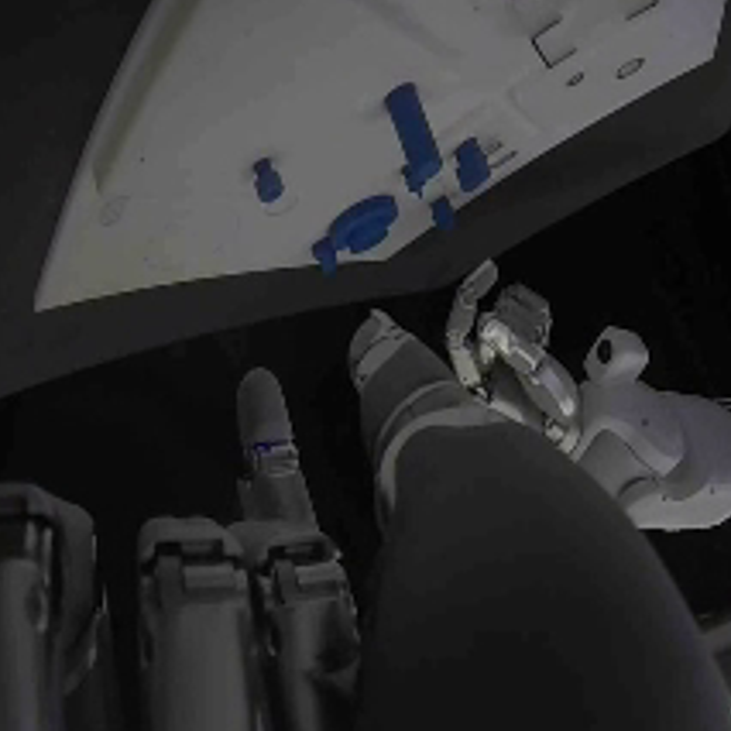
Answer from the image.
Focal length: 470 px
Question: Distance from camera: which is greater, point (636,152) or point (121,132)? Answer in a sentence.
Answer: Point (636,152) sits farther back.

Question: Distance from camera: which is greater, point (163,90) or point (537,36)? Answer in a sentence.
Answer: Point (537,36) sits farther back.

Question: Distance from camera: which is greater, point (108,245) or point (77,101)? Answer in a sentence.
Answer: Point (108,245) sits farther back.

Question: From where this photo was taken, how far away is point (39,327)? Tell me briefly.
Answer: Close to 26.8 cm.

